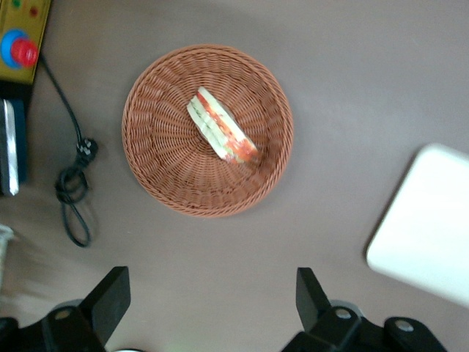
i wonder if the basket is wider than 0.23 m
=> Yes
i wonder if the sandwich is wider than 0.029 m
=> Yes
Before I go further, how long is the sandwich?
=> 0.144 m
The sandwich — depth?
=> 0.421 m
